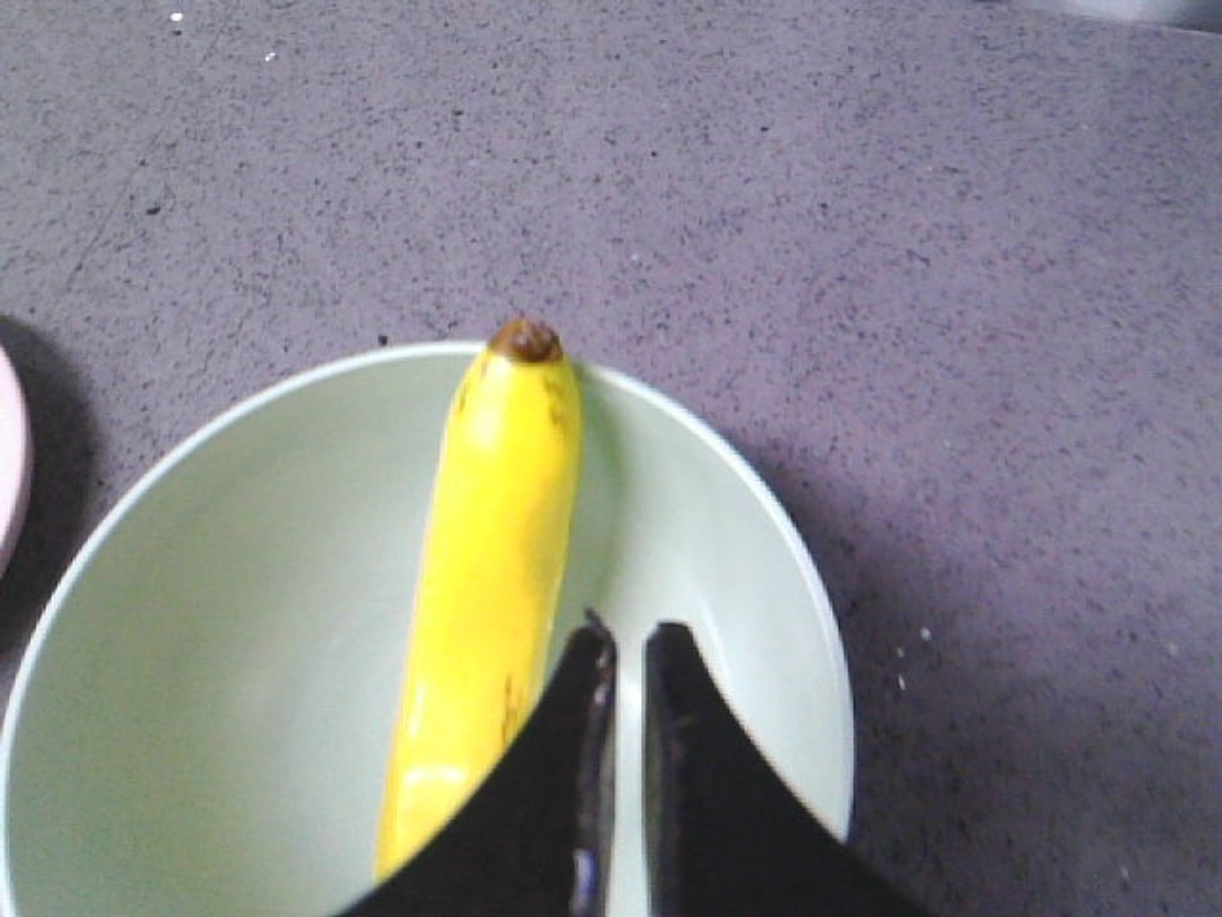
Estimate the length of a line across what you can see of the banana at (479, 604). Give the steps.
True span ≈ 3.8 cm
Endpoints: (417, 594), (555, 616)
Apparent span = √((555 - 417)² + (616 - 594)²) = 140 px
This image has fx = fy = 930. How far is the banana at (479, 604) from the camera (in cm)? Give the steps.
Depth = focal length × true span / apparent span = 930 × 3.8 / 140 = 25.2 cm
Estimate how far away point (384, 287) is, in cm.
37.5
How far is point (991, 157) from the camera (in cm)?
38.9
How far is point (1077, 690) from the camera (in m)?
0.295
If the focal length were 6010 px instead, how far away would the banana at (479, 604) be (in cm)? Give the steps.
Depth = focal length × true span / apparent span = 6010 × 3.8 / 140 = 163.1 cm
